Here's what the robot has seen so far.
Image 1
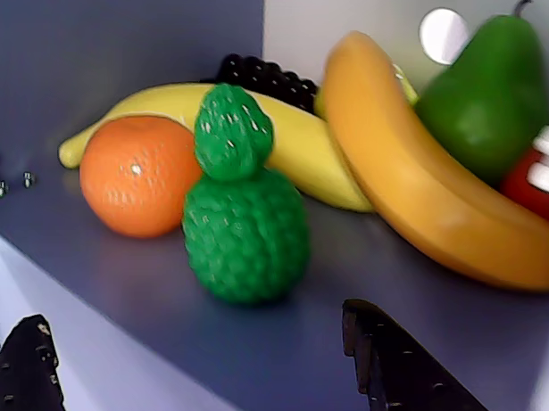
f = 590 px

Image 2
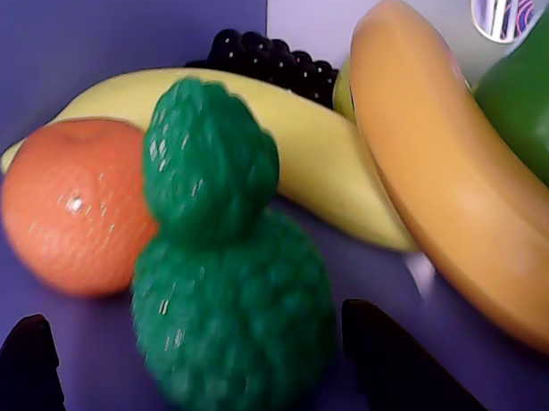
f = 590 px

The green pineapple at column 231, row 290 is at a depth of 105 mm.
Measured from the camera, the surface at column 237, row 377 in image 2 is 105 mm away.
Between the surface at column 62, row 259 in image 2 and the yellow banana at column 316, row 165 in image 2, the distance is 79 mm.
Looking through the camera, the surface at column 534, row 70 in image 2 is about 176 mm away.
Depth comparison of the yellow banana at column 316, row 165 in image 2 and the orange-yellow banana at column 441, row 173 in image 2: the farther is the yellow banana.
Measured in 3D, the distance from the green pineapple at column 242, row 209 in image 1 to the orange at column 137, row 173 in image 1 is 61 mm.
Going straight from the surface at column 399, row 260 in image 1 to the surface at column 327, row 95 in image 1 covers 79 mm.
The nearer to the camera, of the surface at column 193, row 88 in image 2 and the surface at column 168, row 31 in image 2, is the surface at column 193, row 88 in image 2.
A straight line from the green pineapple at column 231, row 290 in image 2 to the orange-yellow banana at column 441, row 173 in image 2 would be 66 mm long.
